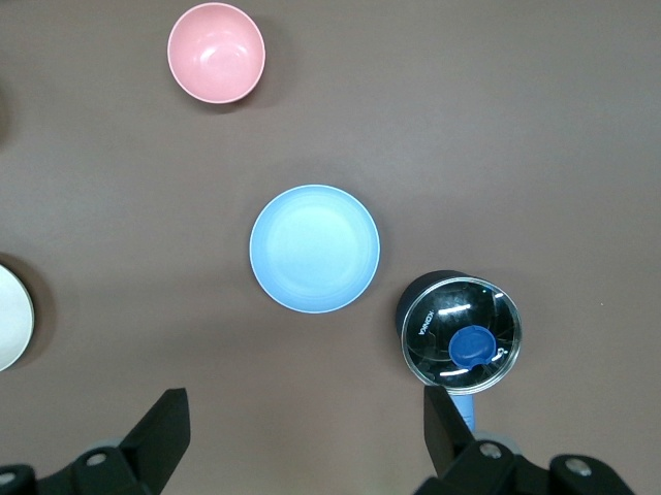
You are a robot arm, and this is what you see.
[request] Find the distance between the blue plate at x=315, y=248 and the pink plate at x=217, y=54. Report lengths in centimeters. Leave out the unit.
[reply] 32.8
[request] Give your best guess for how wide the blue plate at x=315, y=248 is. Report lengths in centimeters. Leave out the unit.
[reply] 20.0
[request] How far off is the blue plate at x=315, y=248 from whoever took this picture in centimeters? Leave out the unit.
[reply] 63.5
[request] How far from the camera would you say the pink plate at x=217, y=54 is in centimeters? Leave out the unit.
[reply] 59.4
